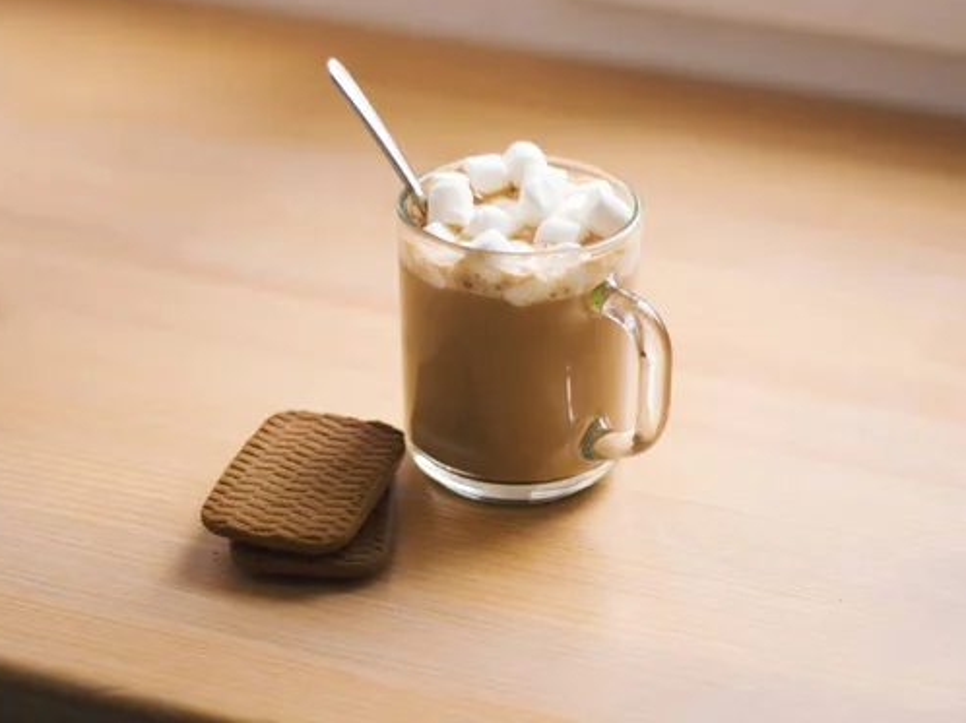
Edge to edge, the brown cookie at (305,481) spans five centimetres.
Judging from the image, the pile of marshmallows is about six centimetres long.
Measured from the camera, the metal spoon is eighty-two centimetres away.
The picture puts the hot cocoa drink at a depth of seventy-nine centimetres.
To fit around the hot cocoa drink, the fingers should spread eight centimetres.
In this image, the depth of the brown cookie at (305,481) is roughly eighty centimetres.
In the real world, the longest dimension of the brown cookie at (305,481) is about seven centimetres.
